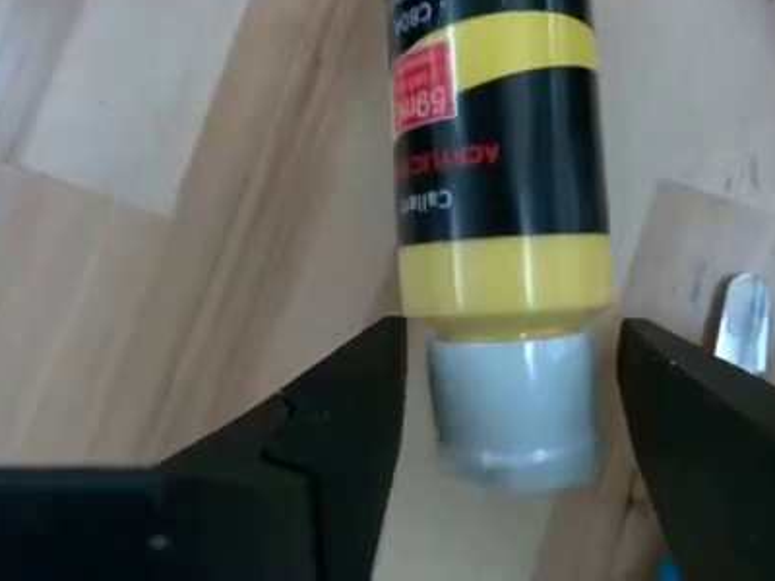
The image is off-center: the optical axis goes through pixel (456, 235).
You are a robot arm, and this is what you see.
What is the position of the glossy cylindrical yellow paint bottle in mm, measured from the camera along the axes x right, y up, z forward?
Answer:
(7, -1, 89)
